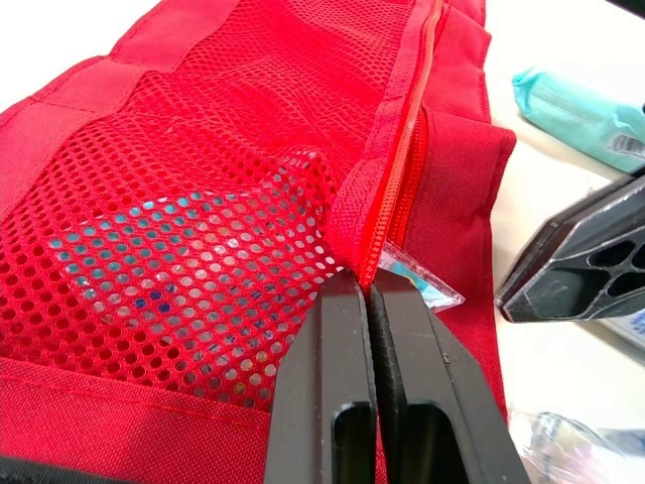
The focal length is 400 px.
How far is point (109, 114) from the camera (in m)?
0.137
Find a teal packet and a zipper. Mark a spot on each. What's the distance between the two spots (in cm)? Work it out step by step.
Teal packet: pixel (603, 126), depth: about 19.5 cm
Zipper: pixel (388, 202), depth: about 9.5 cm
Gap across the image: about 13.4 cm
Depth gap = 19.5 - 9.5 = 10.0 cm
Distance = sqrt(gap across the image^2 + depth gap^2) = sqrt(13.4^2 + 10.0^2) = 16.7 cm
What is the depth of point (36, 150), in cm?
12.1
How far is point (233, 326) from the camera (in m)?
0.098
